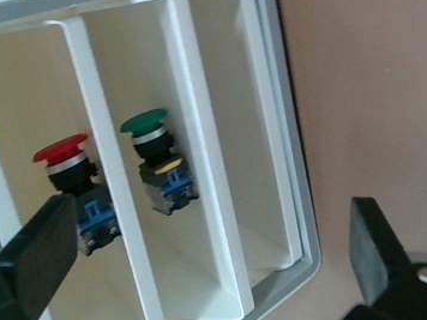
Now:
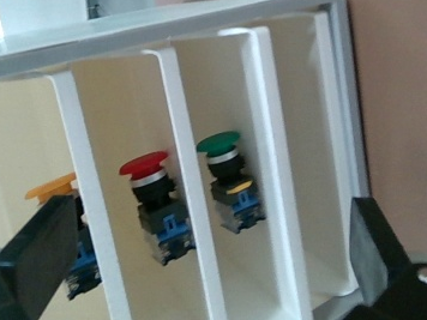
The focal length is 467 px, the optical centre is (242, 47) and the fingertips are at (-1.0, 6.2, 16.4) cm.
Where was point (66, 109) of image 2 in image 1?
out of view
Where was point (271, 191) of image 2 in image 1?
[202, 167]
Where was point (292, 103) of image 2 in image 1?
[219, 74]
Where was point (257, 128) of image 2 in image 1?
[183, 103]
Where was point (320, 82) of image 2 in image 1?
[248, 50]
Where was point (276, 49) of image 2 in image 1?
[196, 16]
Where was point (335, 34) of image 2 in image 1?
out of view
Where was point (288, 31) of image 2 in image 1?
out of view
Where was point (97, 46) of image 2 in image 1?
out of view
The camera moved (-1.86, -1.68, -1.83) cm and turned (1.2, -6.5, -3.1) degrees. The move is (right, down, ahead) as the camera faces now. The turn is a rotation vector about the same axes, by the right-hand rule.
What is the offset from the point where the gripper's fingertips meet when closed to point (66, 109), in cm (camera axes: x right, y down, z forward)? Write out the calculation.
In image 1: out of view, so can't triangulate
Estimated depth ~ 27.2 cm
Right of the camera = (x - centre x) * depth / focal length = (66 - 242) * 27.2 / 467 = -10.3 cm
Down from the camera = (y - centre y) * depth / focal length = (109 - 47) * 27.2 / 467 = 3.6 cm
From the fingertips = (right, down, depth) - fingertips = (-10.3, 3.6, 27.2) - (-1.0, 6.2, 16.4) = (-9.3, -2.6, 10.8) cm
If I closed now, would that point be between the fingertips? no
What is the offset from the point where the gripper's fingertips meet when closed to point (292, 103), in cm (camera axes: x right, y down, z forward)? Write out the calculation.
In image 1: (219, 74)
Lens distortion: small
With the camera's turn undone = (219, 74) rotated by (-1.2, 6.5, 3.1) degrees = (270, 84)
Parallax in x = 270 - 292 = -22 px
Pixels from centre = 270 - 242 = 28 px
Depth = (focal length * move right - pixels from centre * move ahead) / parallax = (467 * (-1.86) - 28 * (-1.83)) / (-22) = (-868.62 - (-51.24)) / (-22) = -817.38 / (-22) = 37.2 cm
Right of the camera = (x - centre x) * depth / focal length = (292 - 242) * 37.2 / 467 = 4.0 cm
Down from the camera = (y - centre y) * depth / focal length = (103 - 47) * 37.2 / 467 = 4.5 cm
From the fingertips = (right, down, depth) - fingertips = (4.0, 4.5, 37.2) - (-1.0, 6.2, 16.4) = (5.0, -1.7, 20.8) cm
If I closed now, would that point be between the fingertips? no
